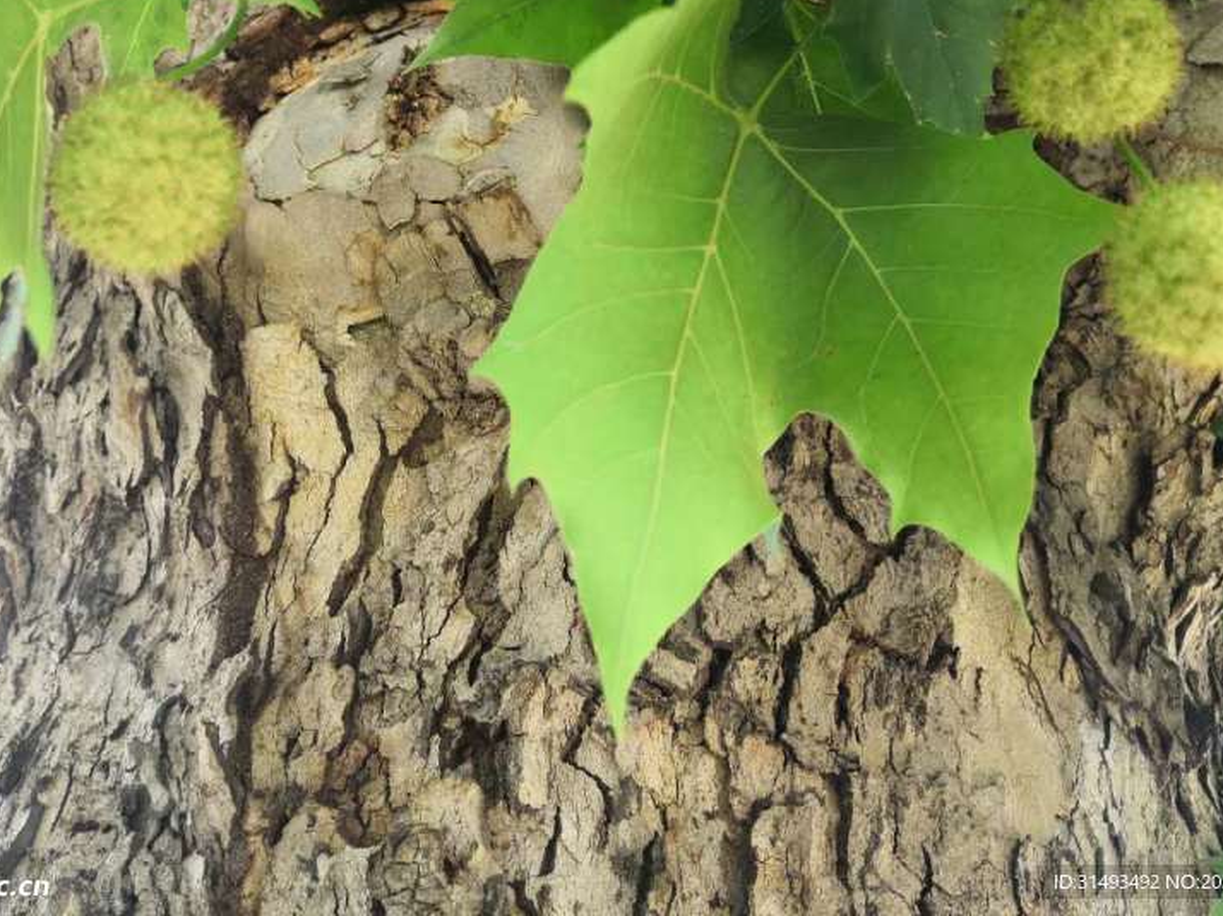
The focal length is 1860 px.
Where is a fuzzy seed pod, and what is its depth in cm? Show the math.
Location: (146, 178)
Opposite edges: (48, 173), (242, 184)
Span in the image = √((242 − 48)² + (184 − 173)²) = 194 px
Physical span ≈ 3.0 cm
Distance from the camera = focal length × physical span / span in the image = 1860 × 3.0 / 194 = 28.8 cm
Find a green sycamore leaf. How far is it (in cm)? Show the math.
Location: (728, 339)
Opposite edges: (581, 600), (898, 129)
Span in the image = √((898 − 581)² + (600 − 129)²) = 568 px
Physical span ≈ 8.7 cm
Distance from the camera = focal length × physical span / span in the image = 1860 × 8.7 / 568 = 28.5 cm
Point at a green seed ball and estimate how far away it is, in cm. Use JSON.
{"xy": [1203, 274], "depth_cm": 27.8}
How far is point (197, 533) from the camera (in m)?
0.376
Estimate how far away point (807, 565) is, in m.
0.348
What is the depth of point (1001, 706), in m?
0.338
